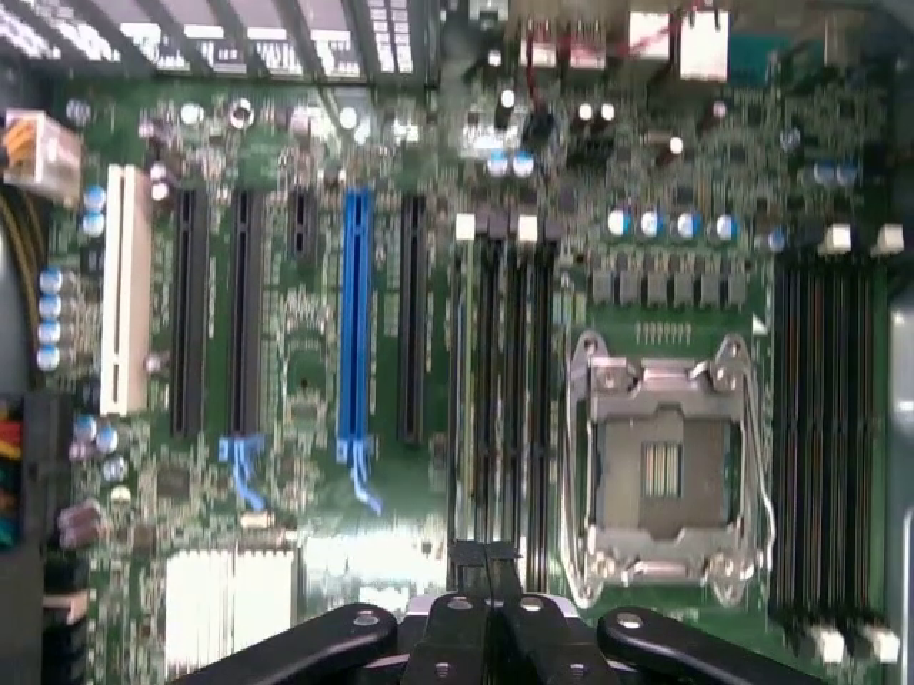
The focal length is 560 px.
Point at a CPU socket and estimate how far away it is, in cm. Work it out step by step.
Position in the image: (664, 471)
Edges: (666, 358), (666, 582)
Span in the image = 582 − 358 = 224 px
Real span ≈ 8.4 cm
Distance = focal length × real span / span in the image = 560 × 8.4 / 224 = 21.0 cm
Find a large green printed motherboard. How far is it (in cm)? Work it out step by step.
Position in the image: (402, 346)
Edges: (54, 380), (885, 377)
Span in the image = √((885 − 54)² + (380 − 377)²) = 831 px
Real span ≈ 31.7 cm
Distance = focal length × real span / span in the image = 560 × 31.7 / 831 = 21.4 cm
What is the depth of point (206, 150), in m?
0.209
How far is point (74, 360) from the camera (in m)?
0.205
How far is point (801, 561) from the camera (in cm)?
21.4
